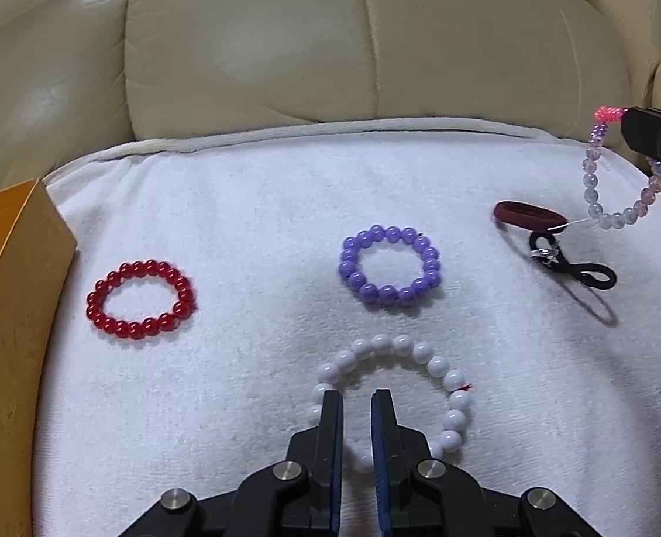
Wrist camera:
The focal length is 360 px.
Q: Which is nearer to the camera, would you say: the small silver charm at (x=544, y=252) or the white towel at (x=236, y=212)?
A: The small silver charm
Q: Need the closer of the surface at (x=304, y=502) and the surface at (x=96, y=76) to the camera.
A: The surface at (x=304, y=502)
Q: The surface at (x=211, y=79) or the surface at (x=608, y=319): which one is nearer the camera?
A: The surface at (x=608, y=319)
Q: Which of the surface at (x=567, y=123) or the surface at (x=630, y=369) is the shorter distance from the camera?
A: The surface at (x=630, y=369)
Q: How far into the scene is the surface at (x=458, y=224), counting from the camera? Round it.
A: 0.22 m
